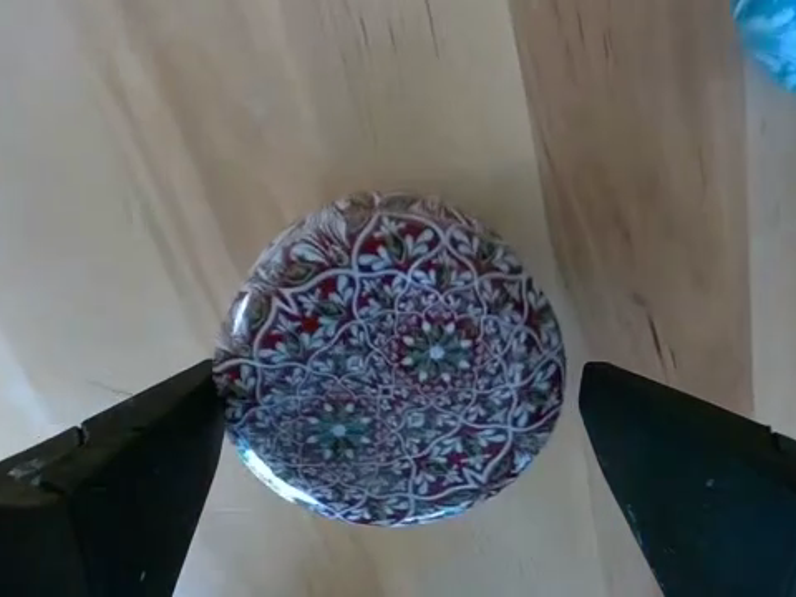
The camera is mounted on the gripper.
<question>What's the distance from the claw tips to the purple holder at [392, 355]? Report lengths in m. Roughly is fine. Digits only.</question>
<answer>0.02</answer>
